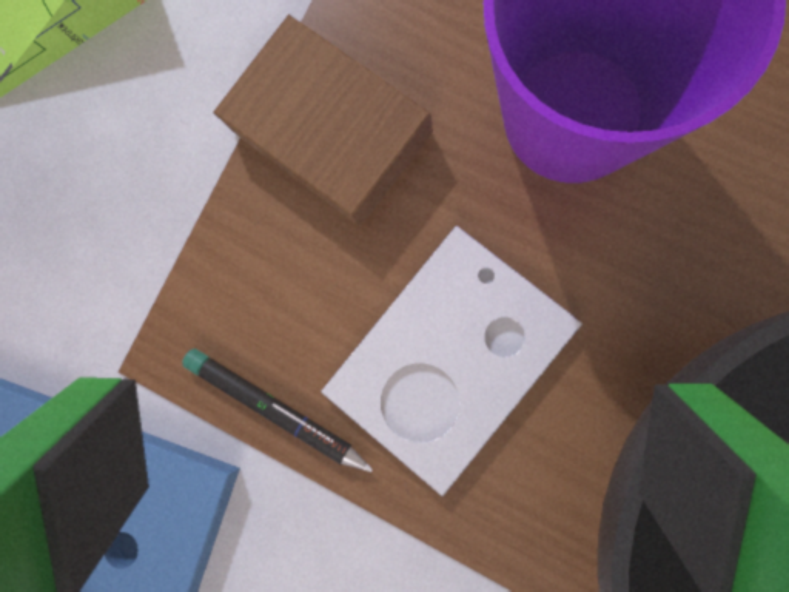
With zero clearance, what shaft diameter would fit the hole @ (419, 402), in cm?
3.3 cm
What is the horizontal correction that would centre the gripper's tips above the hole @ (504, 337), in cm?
3.7 cm
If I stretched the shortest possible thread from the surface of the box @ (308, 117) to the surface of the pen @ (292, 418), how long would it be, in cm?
8.3 cm
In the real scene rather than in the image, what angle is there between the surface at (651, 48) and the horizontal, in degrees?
81 deg
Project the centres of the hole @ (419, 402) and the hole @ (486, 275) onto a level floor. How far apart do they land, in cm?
6.0 cm
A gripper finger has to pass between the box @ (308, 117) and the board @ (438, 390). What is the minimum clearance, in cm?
3.4 cm
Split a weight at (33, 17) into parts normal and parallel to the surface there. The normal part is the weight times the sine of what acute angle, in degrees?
70 deg
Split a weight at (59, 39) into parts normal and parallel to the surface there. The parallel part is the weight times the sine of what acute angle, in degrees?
90 deg
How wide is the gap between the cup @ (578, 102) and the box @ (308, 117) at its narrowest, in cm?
2.8 cm
